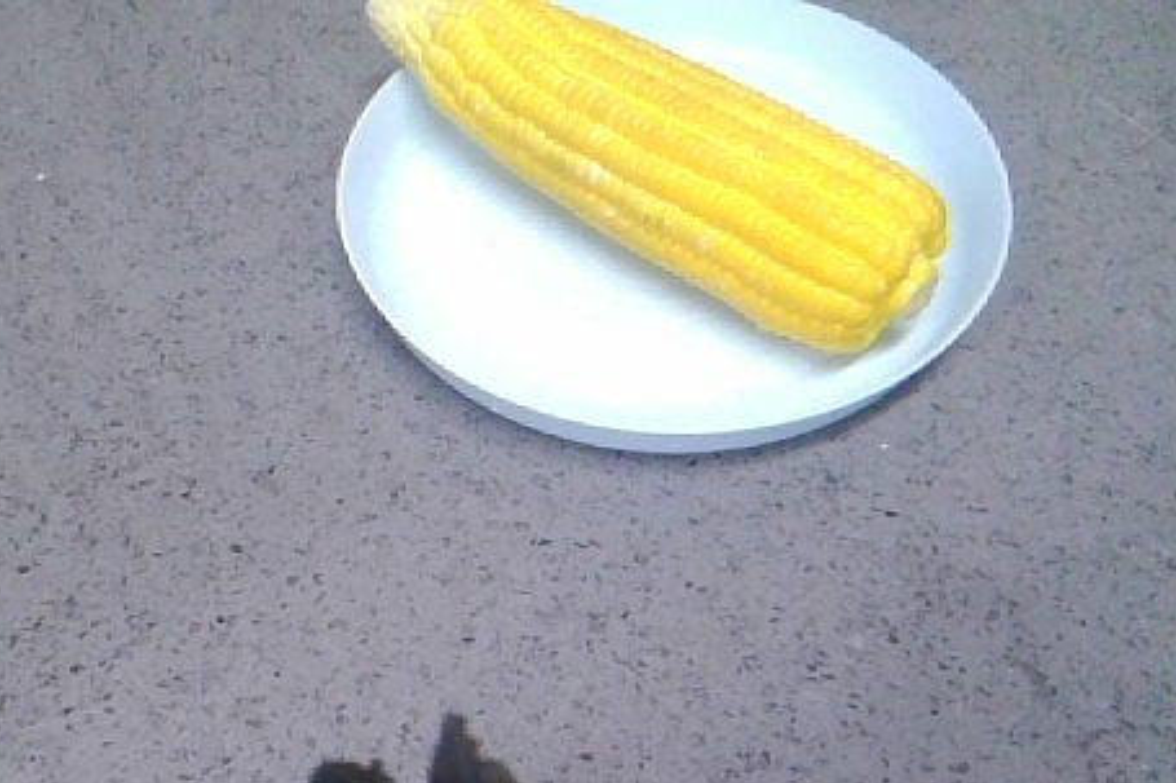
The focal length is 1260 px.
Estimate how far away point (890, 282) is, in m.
0.31
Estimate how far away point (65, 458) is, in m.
0.34
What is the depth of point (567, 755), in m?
0.28
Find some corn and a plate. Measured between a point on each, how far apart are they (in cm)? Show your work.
Corn: at (673, 161), depth: about 32.3 cm
Plate: at (479, 285), depth: about 35.7 cm
Offset across the image: about 5.3 cm
Depth offset = 35.7 - 32.3 = 3.4 cm
Total distance = sqrt(offset across the image^2 + depth offset^2) = sqrt(5.3^2 + 3.4^2) = 6.3 cm
